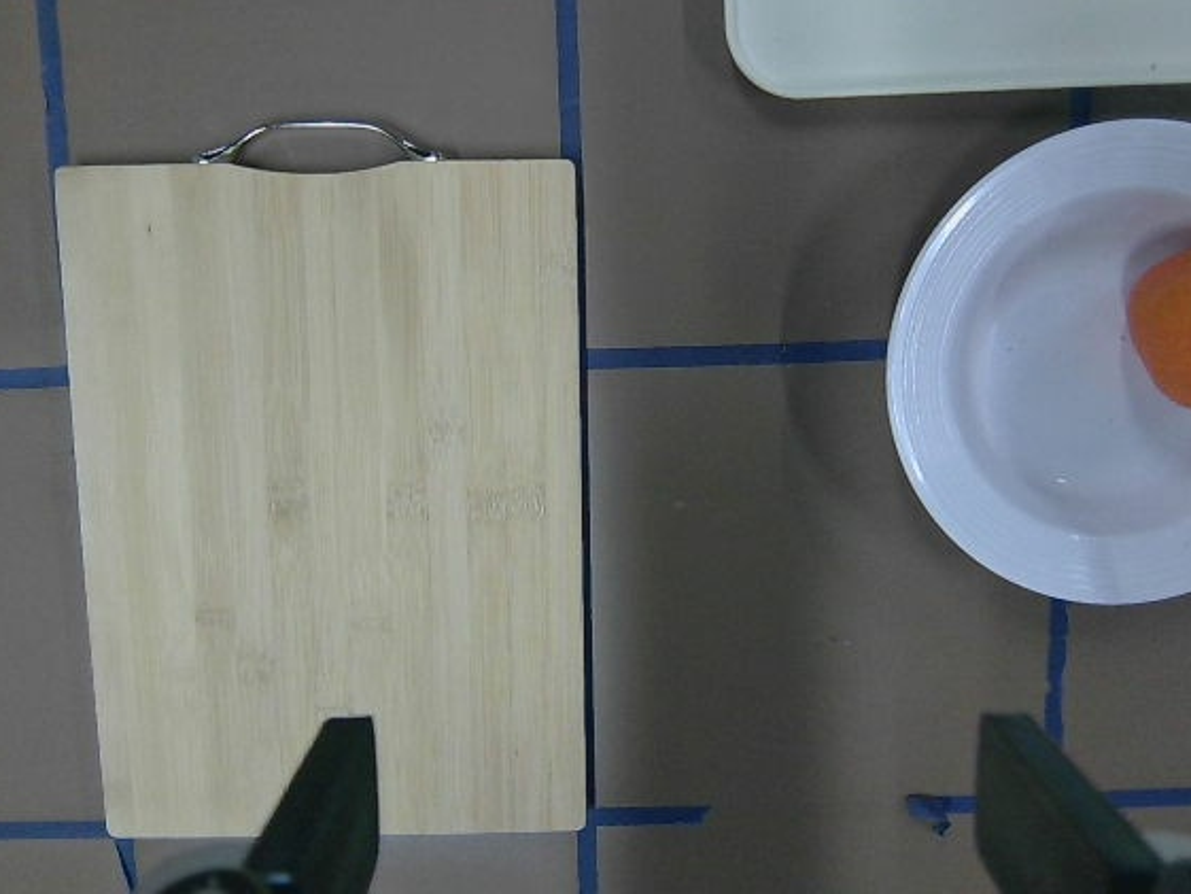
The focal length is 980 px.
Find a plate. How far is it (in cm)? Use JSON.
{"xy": [1098, 491], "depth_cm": 47.6}
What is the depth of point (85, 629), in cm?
48.8
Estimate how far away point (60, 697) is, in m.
0.49
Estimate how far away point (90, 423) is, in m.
0.46
